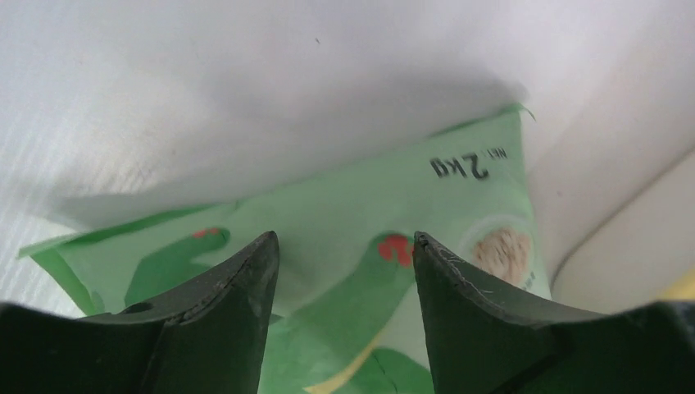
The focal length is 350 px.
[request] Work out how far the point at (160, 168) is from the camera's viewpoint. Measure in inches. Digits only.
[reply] 6.9
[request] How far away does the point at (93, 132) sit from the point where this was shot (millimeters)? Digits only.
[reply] 159
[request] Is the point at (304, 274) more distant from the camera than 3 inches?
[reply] yes
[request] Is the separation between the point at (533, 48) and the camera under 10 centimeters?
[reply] no
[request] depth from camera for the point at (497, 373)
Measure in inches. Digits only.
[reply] 2.6
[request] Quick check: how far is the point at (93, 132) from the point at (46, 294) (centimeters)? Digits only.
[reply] 9.7
